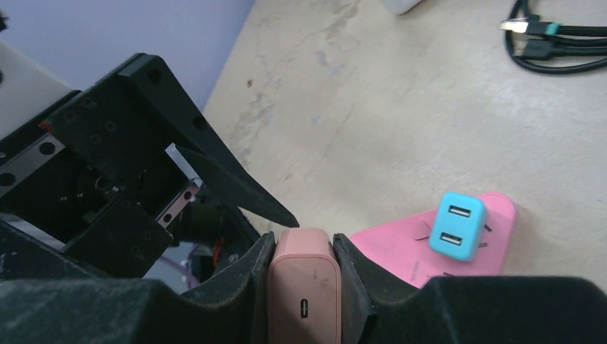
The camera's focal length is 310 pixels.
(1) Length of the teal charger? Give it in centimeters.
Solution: 4.0
